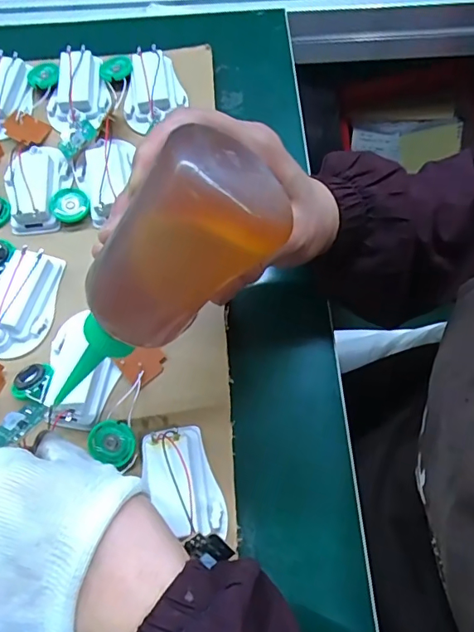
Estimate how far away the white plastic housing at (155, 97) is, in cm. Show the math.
Edge pixels: (145, 51), (145, 134)
Real span ≈ 7.0 cm
Apparent span = 134 - 51 = 83 px
Focal length ≈ 470 px
Depth = focal length × real span / apparent span = 470 × 7.0 / 83 = 39.6 cm
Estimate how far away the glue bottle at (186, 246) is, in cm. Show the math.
Edge pixels: (222, 132), (56, 405)
Real span ≈ 13.9 cm
Apparent span = √((222 - 56)² + (405 - 132)²) = 320 px
Depth = focal length × real span / apparent span = 470 × 13.9 / 320 = 20.4 cm
